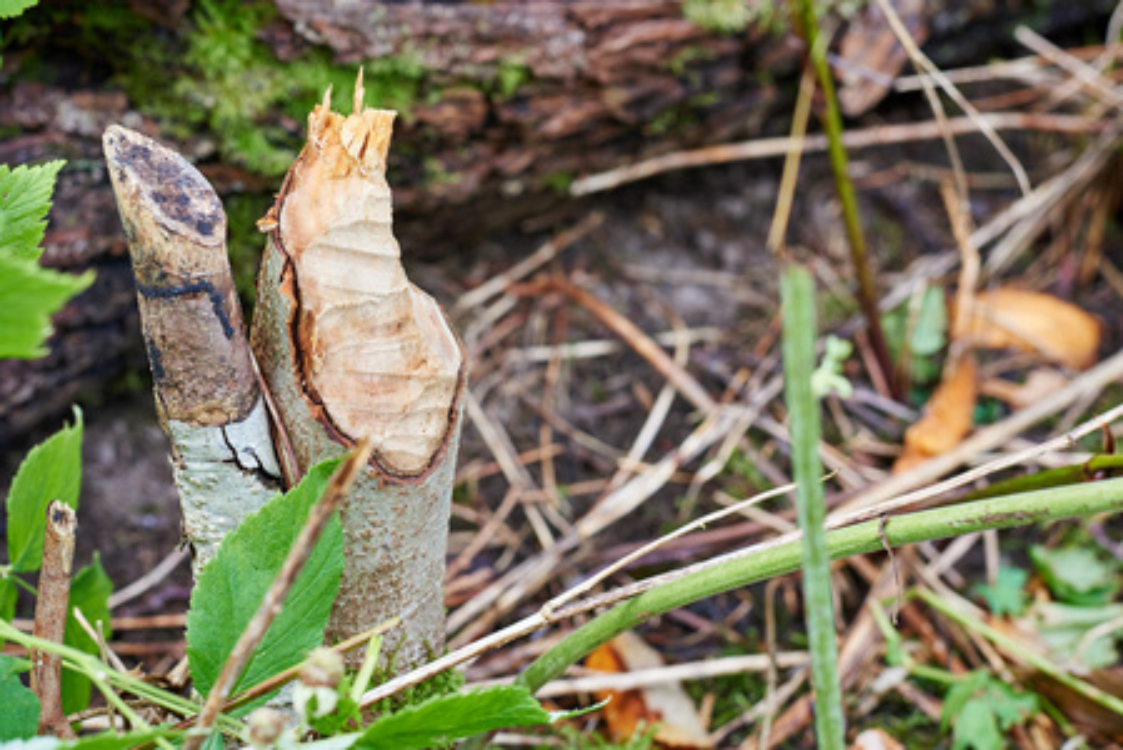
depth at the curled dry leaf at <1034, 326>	0.834 m
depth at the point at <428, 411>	0.453 m
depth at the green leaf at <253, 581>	0.425 m
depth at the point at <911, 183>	0.947 m
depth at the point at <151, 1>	0.646 m
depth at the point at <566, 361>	0.833 m
